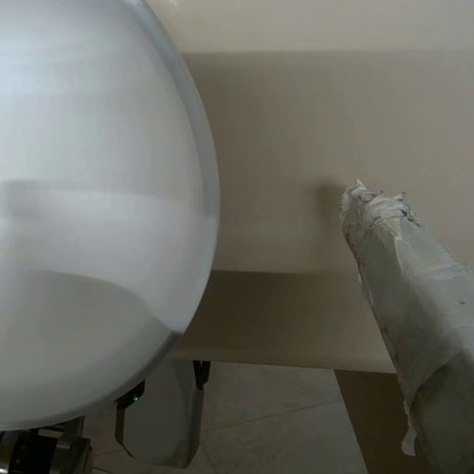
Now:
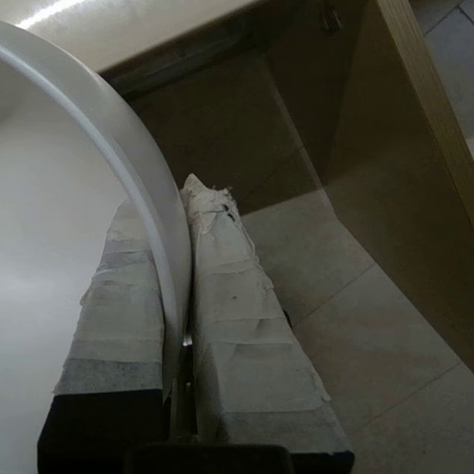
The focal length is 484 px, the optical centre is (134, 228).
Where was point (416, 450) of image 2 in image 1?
[263, 454]
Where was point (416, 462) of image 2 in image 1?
[259, 462]
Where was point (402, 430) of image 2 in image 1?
[259, 437]
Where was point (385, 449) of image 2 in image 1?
[239, 447]
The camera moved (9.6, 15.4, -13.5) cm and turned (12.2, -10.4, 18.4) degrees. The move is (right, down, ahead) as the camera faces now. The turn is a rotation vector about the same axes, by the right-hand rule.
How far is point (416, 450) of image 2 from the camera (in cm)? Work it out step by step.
Same point in image 1: (263, 454)
Lens distortion: small
Corrected for the turn = (263, 454) rotated by (-12.2, 10.4, -18.4) degrees = (488, 539)
Shift in y = 539 - 450 = 89 px
Pixels from centre = 539 - 228 = 311 px
Depth = (focal length * move down - pixels from centre * move ahead) / shift = (484 * 15.4 - 311 * (-13.5)) / 89 = (7453.6 - (-4198.5)) / 89 = 11652.1 / 89 = 130.9 cm
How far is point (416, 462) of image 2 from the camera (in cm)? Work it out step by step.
Same point in image 1: (259, 462)
Lens distortion: small
Corrected for the turn = (259, 462) rotated by (-12.2, 10.4, -18.4) degrees = (487, 551)
Shift in y = 551 - 462 = 89 px
Pixels from centre = 551 - 228 = 323 px
Depth = (focal length * move down - pixels from centre * move ahead) / shift = (484 * 15.4 - 323 * (-13.5)) / 89 = (7453.6 - (-4360.5)) / 89 = 11814.1 / 89 = 132.7 cm
